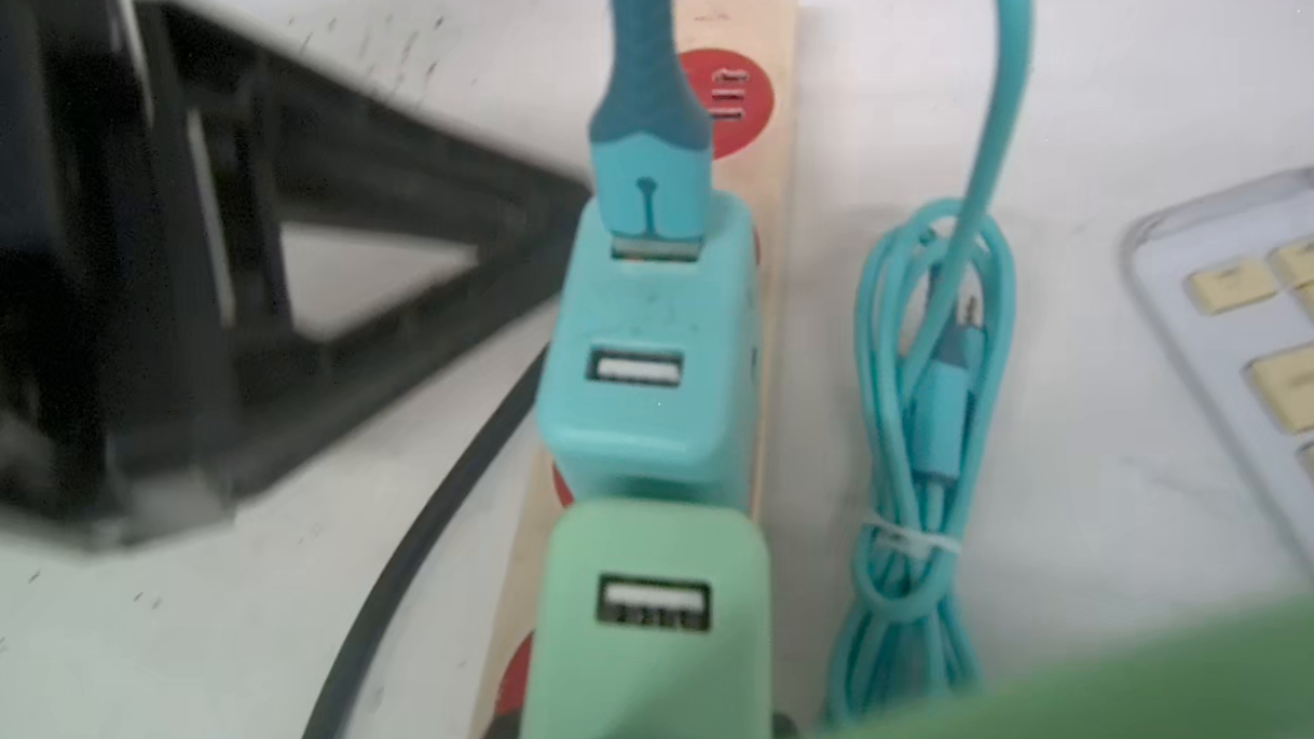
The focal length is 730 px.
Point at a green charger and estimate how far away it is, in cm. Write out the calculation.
Pixel: (613, 645)
Edge pixels: (522, 727), (770, 729)
Apparent size = √((770 - 522)² + (729 - 727)²) = 248 px
Actual size ≈ 2.5 cm
Distance = focal length × actual size / apparent size = 730 × 2.5 / 248 = 7.4 cm
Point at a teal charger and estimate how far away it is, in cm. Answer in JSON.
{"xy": [649, 388], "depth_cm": 8.6}
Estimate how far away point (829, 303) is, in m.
0.185
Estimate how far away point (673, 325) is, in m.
0.090
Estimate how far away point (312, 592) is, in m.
0.195
